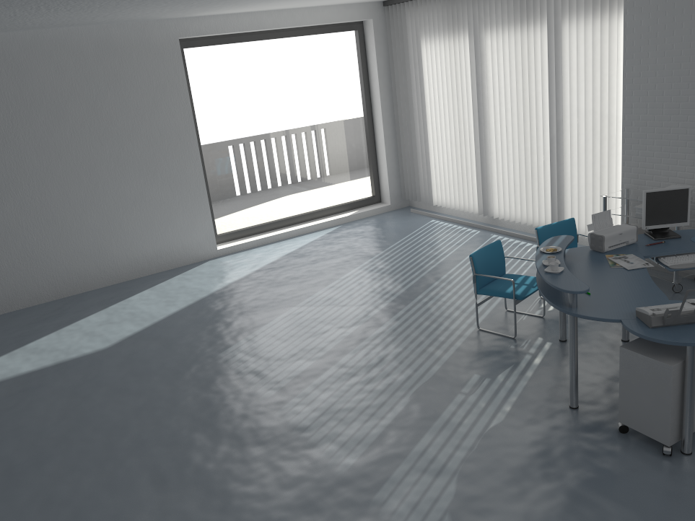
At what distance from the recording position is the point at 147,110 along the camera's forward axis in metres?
8.15

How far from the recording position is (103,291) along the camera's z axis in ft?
26.7

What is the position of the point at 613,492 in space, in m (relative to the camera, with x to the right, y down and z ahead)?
(1.49, 1.30, 3.63)

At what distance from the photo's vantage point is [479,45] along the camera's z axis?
8.21m

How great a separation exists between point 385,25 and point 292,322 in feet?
17.7

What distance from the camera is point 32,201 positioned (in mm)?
7679

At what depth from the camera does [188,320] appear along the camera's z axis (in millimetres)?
6877

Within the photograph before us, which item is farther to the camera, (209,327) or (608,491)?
(209,327)

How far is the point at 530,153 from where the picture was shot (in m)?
7.95

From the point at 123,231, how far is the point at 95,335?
197 centimetres

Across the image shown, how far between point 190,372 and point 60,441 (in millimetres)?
1207

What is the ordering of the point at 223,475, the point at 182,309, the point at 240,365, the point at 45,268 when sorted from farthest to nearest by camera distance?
the point at 45,268, the point at 182,309, the point at 240,365, the point at 223,475

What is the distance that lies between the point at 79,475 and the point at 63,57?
524 cm

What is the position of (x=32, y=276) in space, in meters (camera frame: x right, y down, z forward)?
(-3.89, 0.20, 7.85)

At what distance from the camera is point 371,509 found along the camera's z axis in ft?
12.2

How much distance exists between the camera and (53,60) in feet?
24.5

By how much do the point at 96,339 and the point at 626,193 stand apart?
5.63m

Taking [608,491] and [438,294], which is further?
[438,294]

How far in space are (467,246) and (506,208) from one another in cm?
82

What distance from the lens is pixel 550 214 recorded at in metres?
7.93

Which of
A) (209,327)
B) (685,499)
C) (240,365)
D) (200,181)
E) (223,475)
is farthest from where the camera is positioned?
(200,181)

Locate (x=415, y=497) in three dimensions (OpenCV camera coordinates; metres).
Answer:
(0.40, 1.39, 3.77)

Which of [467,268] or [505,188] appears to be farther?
[505,188]
